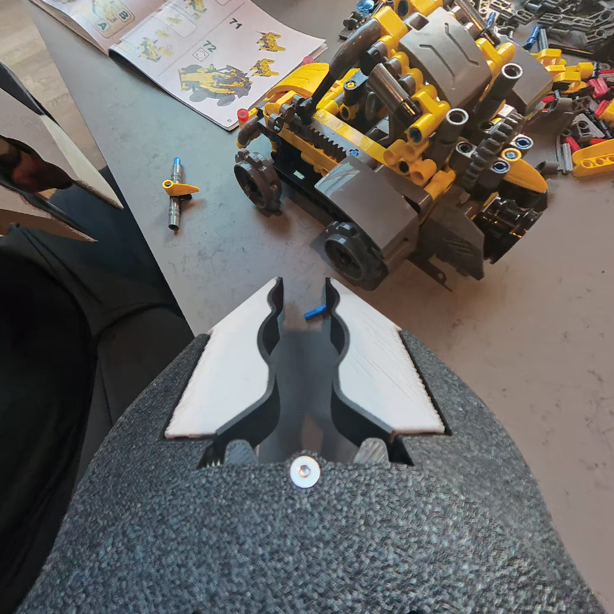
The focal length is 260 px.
The estimated depth of the point at <55, 528> from the camera is 208mm.
The estimated depth of the point at <441, 150> from the camera is 105mm.
The estimated depth of the point at <75, 257> from the camera is 313mm.
The estimated depth of the point at <212, 316> from the camera is 166mm.
The estimated depth of the point at <238, 101> from the camera is 221mm.
The estimated depth of the point at <460, 228> from the camera is 121mm.
The depth of the point at <561, 507> is 120mm.
distance from the point at <212, 316> to the point at <561, 507> is roughly 205mm
